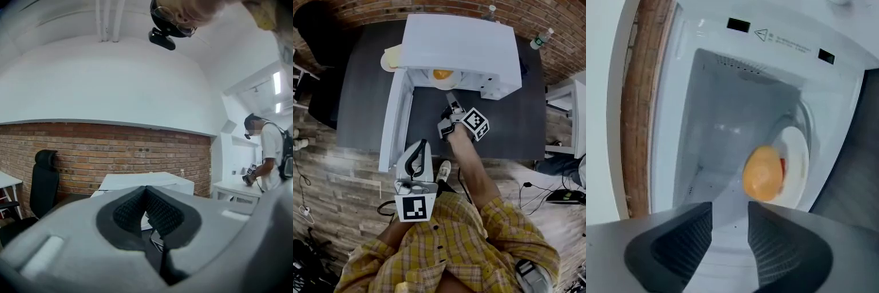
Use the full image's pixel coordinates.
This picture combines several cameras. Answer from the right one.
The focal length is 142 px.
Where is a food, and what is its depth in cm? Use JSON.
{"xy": [761, 171], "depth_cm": 21.1}
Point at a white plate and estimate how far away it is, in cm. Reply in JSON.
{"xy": [796, 162], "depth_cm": 19.9}
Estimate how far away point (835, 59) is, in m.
0.137
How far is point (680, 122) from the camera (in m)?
0.153
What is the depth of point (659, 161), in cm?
16.4
